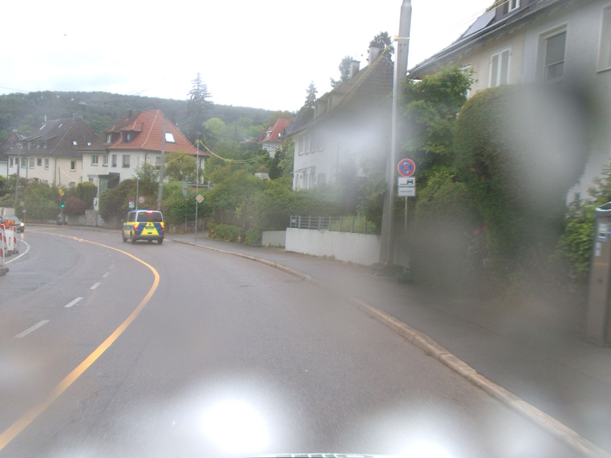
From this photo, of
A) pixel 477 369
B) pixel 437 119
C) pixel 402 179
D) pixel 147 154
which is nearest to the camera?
pixel 477 369

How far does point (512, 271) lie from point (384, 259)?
6.35m

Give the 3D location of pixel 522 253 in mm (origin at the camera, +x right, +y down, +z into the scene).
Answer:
(3760, 396, 10758)

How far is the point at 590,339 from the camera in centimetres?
779

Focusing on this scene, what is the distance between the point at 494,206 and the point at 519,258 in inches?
37.9

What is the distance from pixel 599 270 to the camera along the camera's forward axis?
791 centimetres

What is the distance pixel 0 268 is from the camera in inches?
671

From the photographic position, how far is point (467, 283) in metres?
13.1

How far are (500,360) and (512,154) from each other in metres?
4.57

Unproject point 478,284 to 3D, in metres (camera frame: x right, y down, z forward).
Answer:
(3.54, 1.08, 12.68)

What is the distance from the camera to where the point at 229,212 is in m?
40.8

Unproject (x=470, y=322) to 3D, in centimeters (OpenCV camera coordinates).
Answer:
(237, 128, 893)

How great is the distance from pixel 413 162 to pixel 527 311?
307 inches

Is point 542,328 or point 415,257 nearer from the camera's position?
point 542,328

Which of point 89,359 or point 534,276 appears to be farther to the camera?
point 534,276

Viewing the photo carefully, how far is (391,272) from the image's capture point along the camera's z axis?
15710mm

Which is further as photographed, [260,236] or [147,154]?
[147,154]

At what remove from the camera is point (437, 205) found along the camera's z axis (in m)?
14.2

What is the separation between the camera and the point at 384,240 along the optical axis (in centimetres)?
1702

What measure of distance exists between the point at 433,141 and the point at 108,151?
63822mm

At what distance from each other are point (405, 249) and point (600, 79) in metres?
6.13

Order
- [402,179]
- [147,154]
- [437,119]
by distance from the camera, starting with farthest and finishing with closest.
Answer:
[147,154]
[437,119]
[402,179]

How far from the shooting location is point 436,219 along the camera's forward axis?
1444cm
